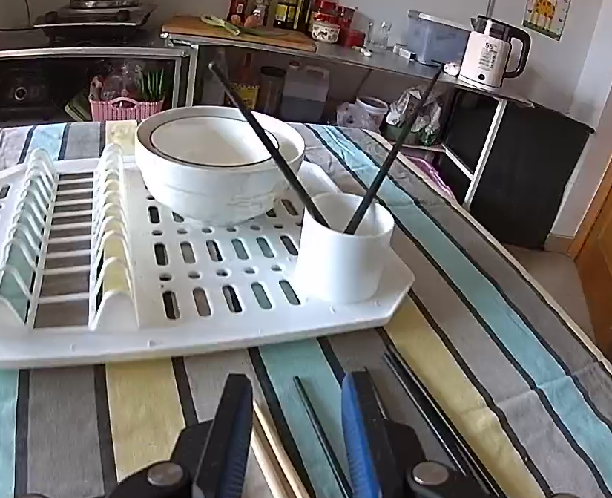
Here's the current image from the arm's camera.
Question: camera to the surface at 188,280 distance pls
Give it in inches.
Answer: That's 13in.

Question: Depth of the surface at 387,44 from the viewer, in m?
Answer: Somewhere near 1.61m.

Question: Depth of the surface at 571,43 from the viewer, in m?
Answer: Roughly 1.72m from the viewpoint.

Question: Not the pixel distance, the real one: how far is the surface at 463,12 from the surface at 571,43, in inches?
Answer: Looks like 24in.

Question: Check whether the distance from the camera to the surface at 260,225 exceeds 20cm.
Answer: Yep.

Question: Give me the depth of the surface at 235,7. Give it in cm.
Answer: 146cm from the camera.

